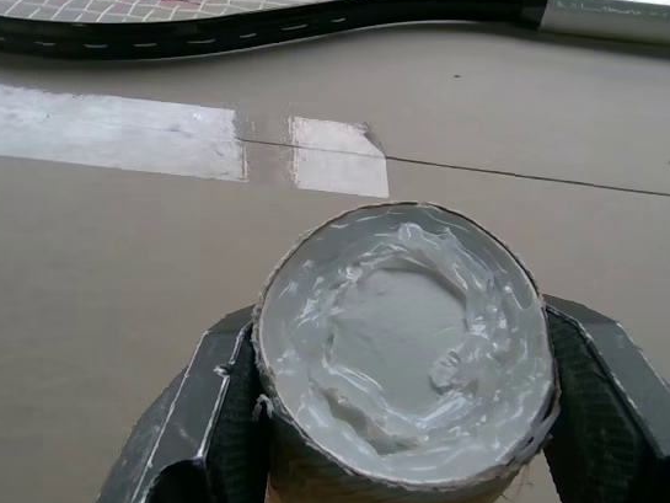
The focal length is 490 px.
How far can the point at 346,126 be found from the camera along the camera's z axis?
0.24 metres

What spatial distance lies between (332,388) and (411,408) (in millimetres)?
13

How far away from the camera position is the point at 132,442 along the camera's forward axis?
63mm

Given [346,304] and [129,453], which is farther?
[346,304]

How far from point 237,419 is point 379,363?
0.076ft

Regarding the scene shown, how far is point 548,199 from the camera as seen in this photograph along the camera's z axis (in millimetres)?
209

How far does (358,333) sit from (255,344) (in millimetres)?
17

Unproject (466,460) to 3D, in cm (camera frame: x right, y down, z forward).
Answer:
(1.9, 3.0, 6.8)

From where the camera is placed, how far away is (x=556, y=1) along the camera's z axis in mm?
317

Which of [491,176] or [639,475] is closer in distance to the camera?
[639,475]

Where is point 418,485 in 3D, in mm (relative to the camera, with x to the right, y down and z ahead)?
(11, 32, 65)

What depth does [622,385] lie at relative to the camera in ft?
0.21

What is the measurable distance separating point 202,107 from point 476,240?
0.621ft

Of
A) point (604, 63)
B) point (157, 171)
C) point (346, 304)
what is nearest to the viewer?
point (346, 304)

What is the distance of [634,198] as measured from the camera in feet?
0.70

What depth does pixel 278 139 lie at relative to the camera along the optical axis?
0.744 feet

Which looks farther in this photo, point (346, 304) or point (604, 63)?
point (604, 63)

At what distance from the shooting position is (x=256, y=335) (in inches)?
3.01

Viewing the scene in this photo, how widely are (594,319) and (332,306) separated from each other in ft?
0.14

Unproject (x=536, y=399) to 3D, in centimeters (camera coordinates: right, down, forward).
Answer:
(3.1, 2.3, 7.3)

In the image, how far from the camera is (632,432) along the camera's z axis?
6.1cm

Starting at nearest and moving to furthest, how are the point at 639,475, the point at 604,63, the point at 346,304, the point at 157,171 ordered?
the point at 639,475 → the point at 346,304 → the point at 157,171 → the point at 604,63
